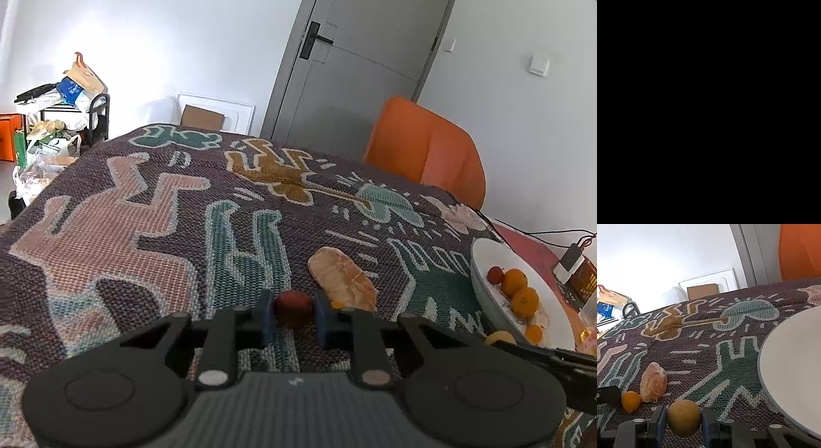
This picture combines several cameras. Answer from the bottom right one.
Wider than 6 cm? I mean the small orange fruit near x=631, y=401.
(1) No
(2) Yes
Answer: 1
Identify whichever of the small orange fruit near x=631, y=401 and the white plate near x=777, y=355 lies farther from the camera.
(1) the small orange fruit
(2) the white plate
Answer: 1
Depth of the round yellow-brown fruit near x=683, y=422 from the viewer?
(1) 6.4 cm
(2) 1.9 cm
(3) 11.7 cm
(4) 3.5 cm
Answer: 3
